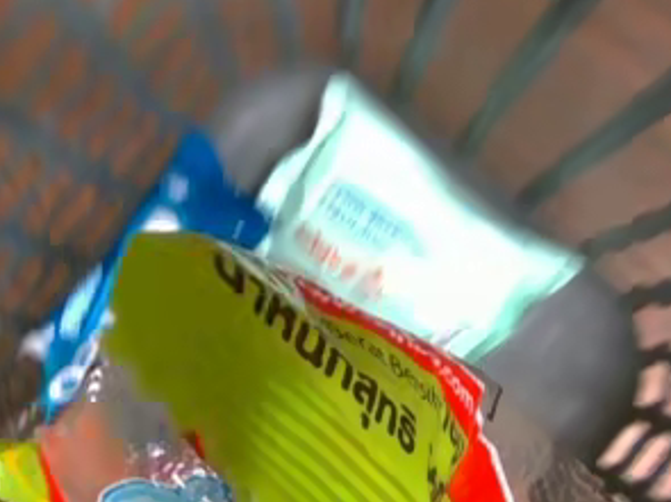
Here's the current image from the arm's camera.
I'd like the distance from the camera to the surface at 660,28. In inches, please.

Around 7.1 inches

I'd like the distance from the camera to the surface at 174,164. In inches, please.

Around 12.9 inches

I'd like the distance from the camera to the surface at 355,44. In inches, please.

Around 12.5 inches

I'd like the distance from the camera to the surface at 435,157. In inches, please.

Around 13.2 inches

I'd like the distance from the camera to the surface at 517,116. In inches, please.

Around 10.6 inches

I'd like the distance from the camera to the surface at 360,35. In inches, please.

Around 12.1 inches

